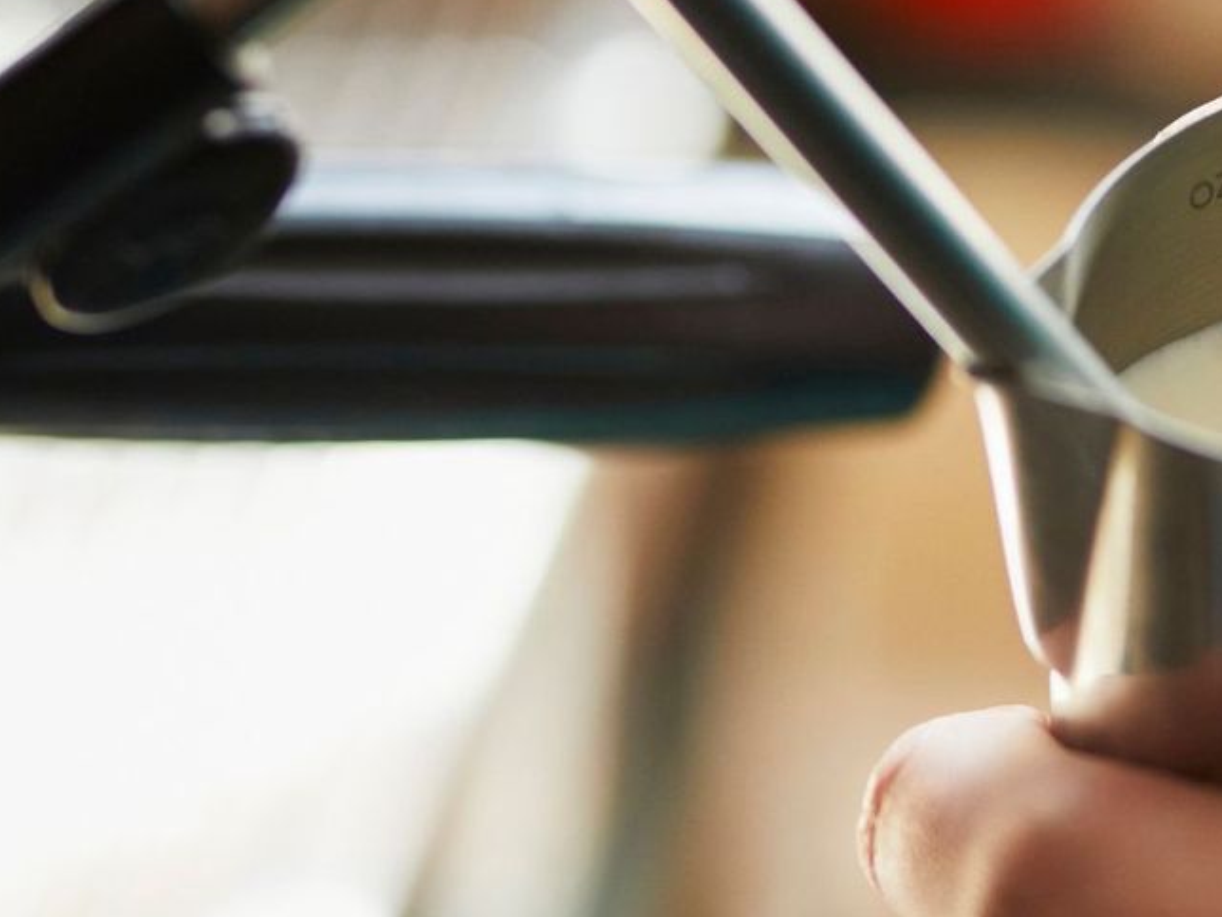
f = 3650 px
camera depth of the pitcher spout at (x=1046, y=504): 14.1 inches
